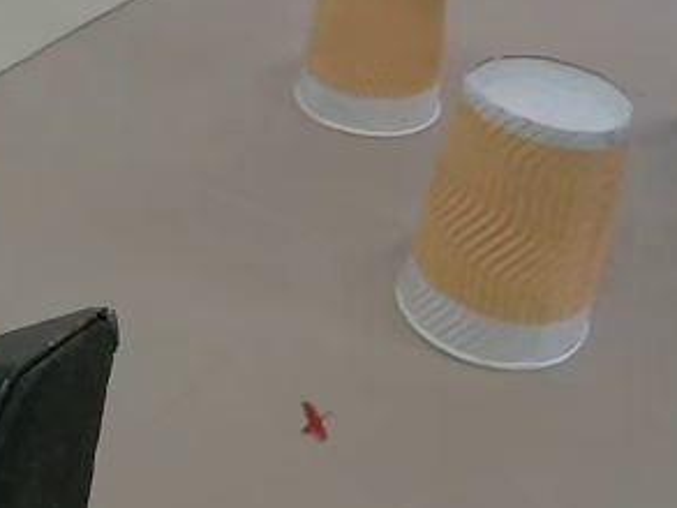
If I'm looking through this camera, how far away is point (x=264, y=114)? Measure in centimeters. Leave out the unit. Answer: 41.3
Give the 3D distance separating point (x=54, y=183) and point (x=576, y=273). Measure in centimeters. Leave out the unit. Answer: 19.7
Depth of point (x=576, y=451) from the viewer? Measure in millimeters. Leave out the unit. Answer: 270
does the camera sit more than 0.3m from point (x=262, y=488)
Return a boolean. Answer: False
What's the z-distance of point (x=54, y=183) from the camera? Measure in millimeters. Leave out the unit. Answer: 351
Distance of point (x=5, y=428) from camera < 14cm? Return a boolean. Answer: True
